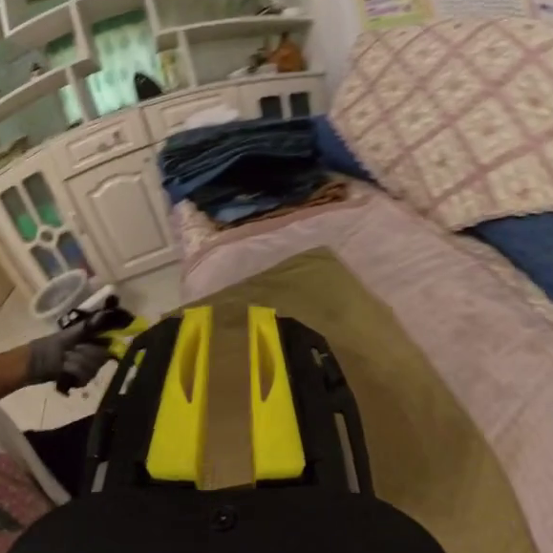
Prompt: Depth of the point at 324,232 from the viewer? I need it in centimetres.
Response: It's roughly 68.3 cm from the lens.

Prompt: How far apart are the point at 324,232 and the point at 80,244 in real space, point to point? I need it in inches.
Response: Roughly 59.1 in in a straight line.

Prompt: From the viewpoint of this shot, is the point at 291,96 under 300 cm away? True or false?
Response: True.

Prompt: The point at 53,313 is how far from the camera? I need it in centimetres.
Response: Roughly 98.2 cm.

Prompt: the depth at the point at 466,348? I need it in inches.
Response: It's about 14.5 in away.

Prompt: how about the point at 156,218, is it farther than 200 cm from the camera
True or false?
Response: False.

